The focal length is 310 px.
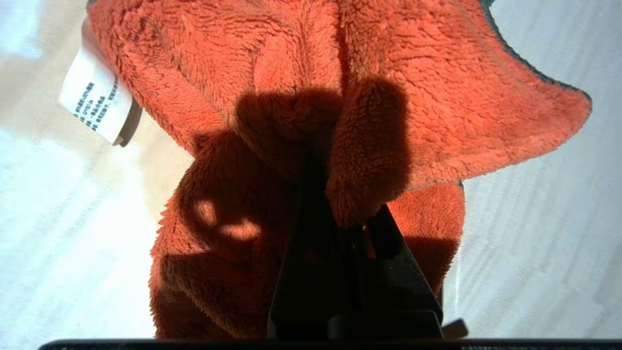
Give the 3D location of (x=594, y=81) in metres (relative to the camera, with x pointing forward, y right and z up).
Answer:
(0.165, 0.150, 0.051)

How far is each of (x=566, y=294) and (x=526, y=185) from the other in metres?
0.07

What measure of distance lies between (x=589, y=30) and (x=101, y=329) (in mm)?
286

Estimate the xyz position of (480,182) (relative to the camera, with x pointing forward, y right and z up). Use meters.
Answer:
(0.163, 0.088, -0.003)

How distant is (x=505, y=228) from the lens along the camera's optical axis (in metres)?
0.17

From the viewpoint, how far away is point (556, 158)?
0.17m

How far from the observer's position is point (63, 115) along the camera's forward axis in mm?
136

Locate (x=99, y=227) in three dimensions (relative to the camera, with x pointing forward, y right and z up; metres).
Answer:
(0.142, -0.098, -0.023)

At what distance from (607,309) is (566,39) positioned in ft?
0.50

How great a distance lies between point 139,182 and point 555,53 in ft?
0.71

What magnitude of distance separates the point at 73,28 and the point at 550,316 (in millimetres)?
280

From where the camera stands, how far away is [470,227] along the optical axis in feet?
0.54

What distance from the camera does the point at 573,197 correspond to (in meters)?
0.17

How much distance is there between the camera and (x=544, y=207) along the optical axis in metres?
0.17

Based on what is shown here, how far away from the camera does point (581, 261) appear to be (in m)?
0.17

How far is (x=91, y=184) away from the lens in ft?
0.46

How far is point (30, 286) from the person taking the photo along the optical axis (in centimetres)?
14.0

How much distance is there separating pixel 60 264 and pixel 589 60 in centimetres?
28.2
